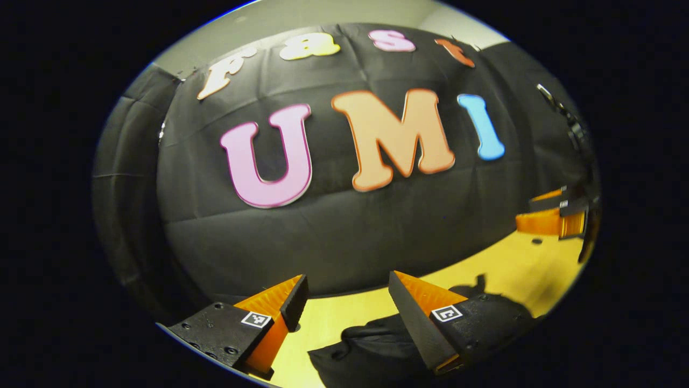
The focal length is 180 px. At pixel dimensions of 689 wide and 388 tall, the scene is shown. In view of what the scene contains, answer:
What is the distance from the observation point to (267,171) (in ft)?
1.343

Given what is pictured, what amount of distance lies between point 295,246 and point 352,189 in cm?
22.2

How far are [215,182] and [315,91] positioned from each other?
42.7 cm

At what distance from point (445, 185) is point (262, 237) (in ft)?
1.752

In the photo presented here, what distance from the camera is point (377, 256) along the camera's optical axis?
0.433 meters

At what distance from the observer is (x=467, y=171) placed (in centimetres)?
42.9

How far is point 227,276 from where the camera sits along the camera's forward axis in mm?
407

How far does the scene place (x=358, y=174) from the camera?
0.408m

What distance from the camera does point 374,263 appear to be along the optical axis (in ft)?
1.429

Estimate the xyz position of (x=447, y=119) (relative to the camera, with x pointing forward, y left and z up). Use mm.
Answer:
(415, -325, 273)

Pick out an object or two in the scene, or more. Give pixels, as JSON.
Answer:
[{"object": "table", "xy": [511, 267]}, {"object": "garment", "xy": [371, 350]}]

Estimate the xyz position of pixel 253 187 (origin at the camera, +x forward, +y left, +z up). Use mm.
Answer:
(408, 242, 26)

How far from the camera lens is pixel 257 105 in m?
0.408

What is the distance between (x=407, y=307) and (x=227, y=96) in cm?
75.9

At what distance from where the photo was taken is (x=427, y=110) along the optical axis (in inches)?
16.07
